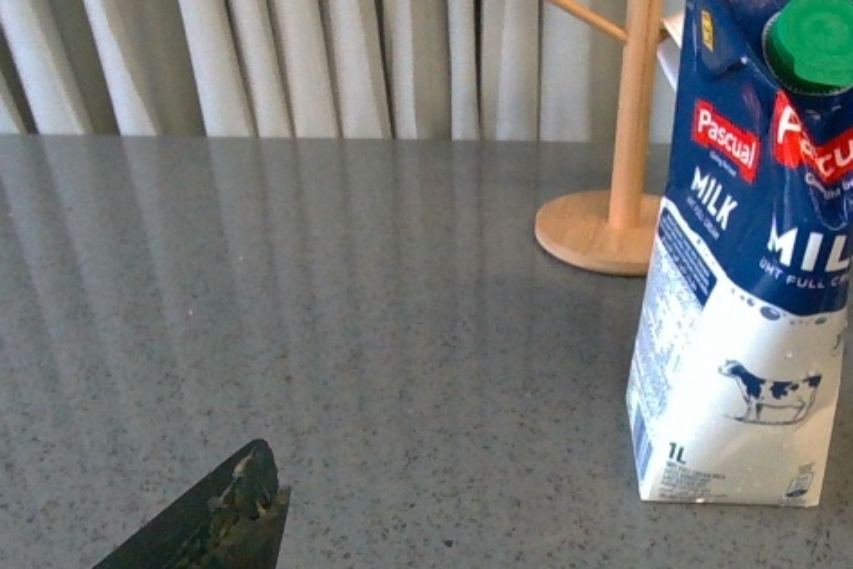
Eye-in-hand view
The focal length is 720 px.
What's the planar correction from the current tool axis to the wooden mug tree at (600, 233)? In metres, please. right 0.061, down 0.144
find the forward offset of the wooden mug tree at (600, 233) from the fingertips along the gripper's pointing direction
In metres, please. 0.385
